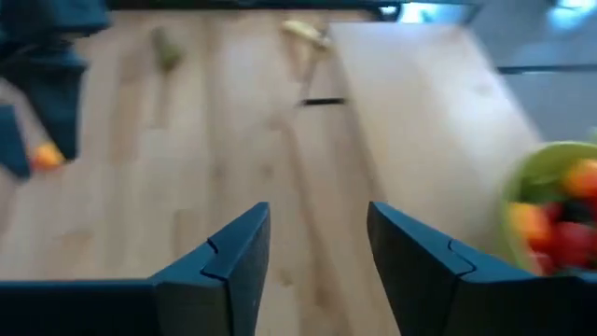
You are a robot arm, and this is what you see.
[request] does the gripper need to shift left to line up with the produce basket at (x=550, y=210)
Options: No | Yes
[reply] No
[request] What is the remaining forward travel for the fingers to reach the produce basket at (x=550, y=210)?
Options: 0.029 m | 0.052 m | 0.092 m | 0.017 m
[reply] 0.092 m
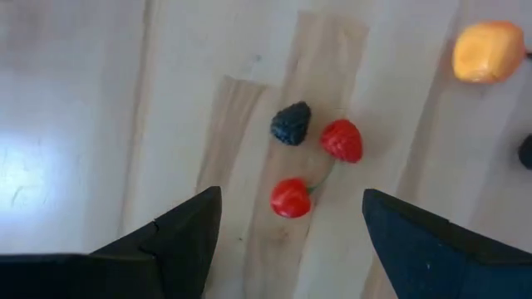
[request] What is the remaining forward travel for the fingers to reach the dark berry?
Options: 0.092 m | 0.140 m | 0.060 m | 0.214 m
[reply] 0.060 m
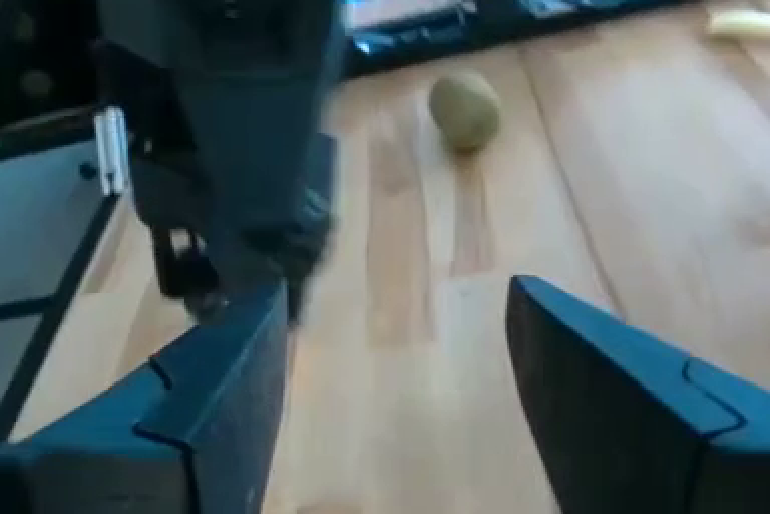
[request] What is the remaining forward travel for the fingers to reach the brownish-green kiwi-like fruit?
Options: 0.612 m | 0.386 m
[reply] 0.386 m
